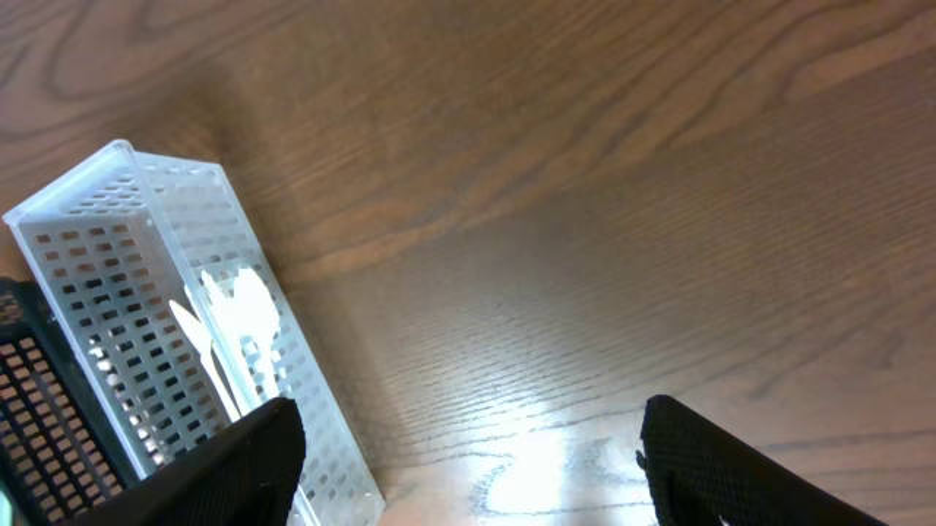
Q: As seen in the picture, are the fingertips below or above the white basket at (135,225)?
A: below
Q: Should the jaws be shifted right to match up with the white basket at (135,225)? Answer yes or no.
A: no
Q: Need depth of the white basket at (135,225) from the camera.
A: 40 cm
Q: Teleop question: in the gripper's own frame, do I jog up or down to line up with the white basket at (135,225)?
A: down
